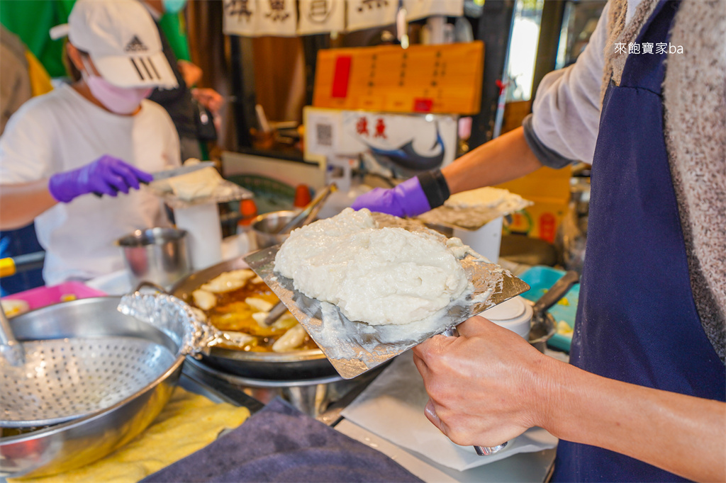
Need depth of the metal spatula located at (377,339) from the camera.
approximately 408 mm
Say the depth of the plastic container located at (559,308).
approximately 725 mm
how about the small metal pot located at (156,255), is it farther than 1300 mm from the camera
no
